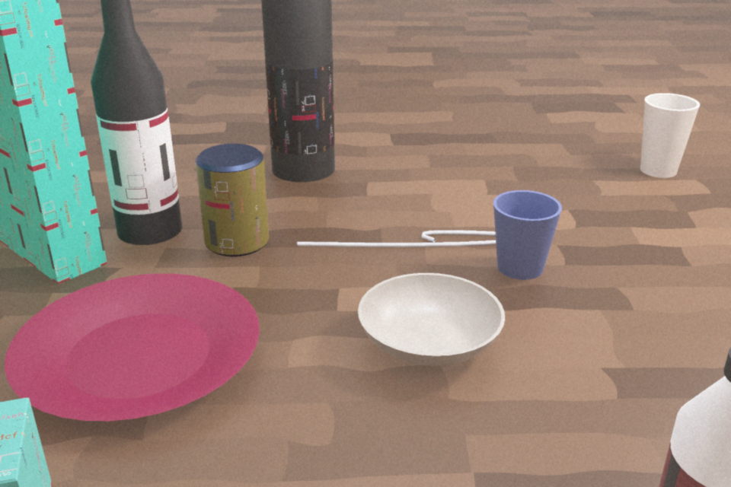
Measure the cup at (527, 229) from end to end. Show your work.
Physical size: about 9.7 cm
Edge pixels: (527, 191), (527, 279)
Apparent size = 279 - 191 = 88 px
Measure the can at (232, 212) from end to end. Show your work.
Physical size: about 12.5 cm
Edge pixels: (228, 144), (236, 255)
Apparent size = sqrt((236 - 228)^2 + (255 - 144)^2) = 111 px
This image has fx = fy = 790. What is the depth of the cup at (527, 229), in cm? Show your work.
Distance = focal length * physical size / apparent size = 790 * 9.7 / 88 = 87.1 cm
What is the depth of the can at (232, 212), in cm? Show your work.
Distance = focal length * physical size / apparent size = 790 * 12.5 / 111 = 89.0 cm
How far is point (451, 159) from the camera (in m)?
1.129
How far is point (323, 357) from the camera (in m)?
0.726
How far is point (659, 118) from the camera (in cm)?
103.3
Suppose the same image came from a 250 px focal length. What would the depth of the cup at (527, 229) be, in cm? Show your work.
Distance = focal length * physical size / apparent size = 250 * 9.7 / 88 = 27.6 cm
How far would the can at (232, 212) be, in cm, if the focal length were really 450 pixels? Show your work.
Distance = focal length * physical size / apparent size = 450 * 12.5 / 111 = 50.7 cm
